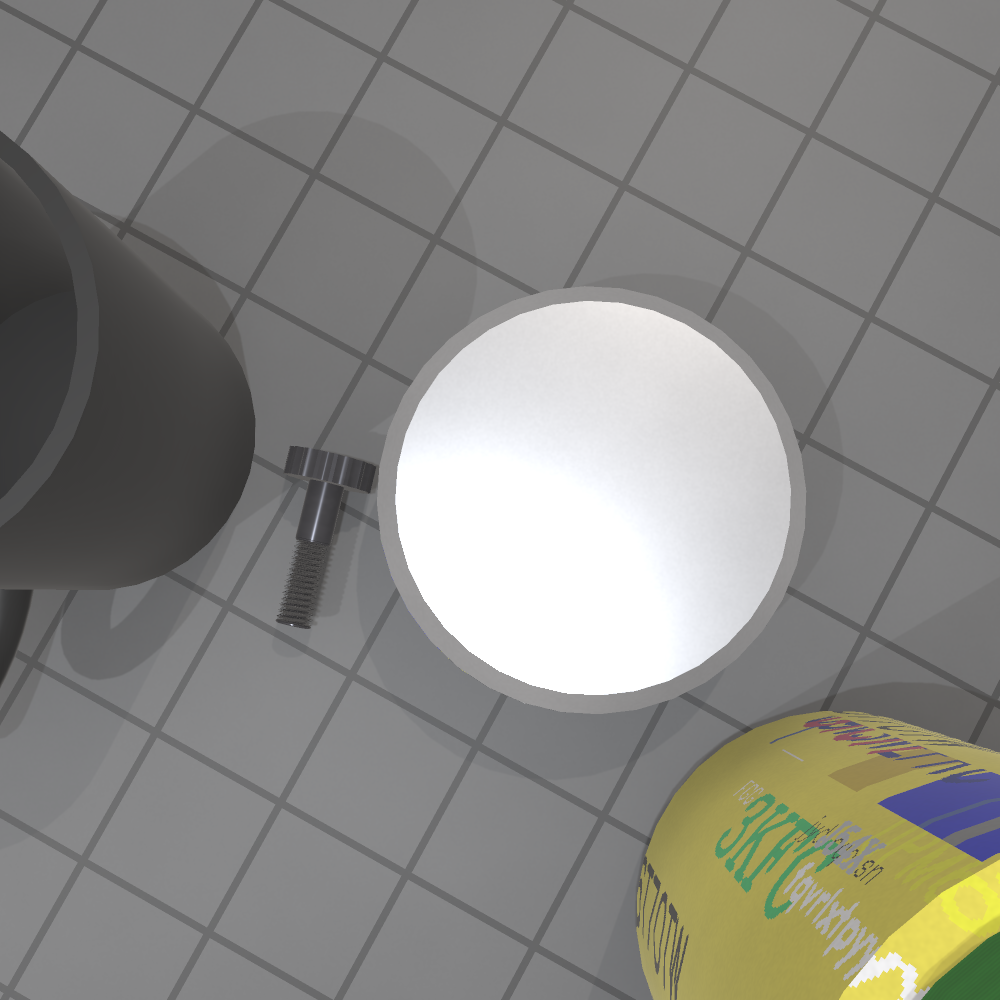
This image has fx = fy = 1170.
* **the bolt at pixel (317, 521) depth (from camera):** 249 millimetres.
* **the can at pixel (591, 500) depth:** 227 millimetres.
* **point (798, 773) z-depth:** 201 millimetres.
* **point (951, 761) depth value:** 178 millimetres.
